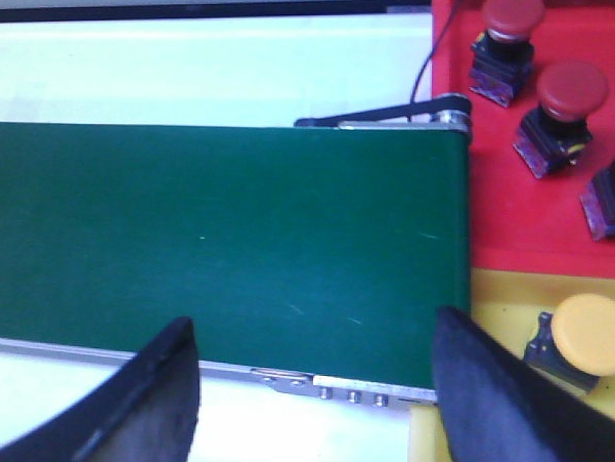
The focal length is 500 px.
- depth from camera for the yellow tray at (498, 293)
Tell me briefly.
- Looks like 321 mm.
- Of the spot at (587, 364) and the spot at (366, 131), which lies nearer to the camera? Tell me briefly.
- the spot at (587, 364)
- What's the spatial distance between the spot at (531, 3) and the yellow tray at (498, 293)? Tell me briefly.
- About 186 mm apart.
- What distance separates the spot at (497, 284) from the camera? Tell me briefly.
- Roughly 315 mm from the viewpoint.
